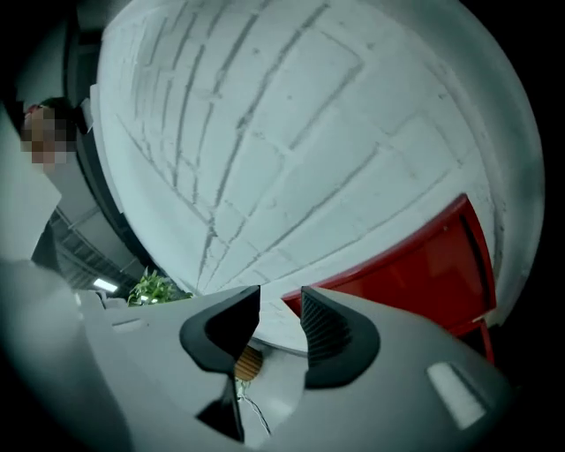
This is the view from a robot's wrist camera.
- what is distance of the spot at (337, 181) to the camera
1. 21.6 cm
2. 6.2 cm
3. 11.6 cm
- 3
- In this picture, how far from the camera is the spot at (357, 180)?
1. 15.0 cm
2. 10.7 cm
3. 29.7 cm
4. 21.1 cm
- 2
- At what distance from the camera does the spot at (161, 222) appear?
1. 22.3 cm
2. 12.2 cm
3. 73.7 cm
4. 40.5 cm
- 4
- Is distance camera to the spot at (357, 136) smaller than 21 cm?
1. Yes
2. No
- 1
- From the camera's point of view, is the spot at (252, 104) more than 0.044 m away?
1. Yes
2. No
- 1
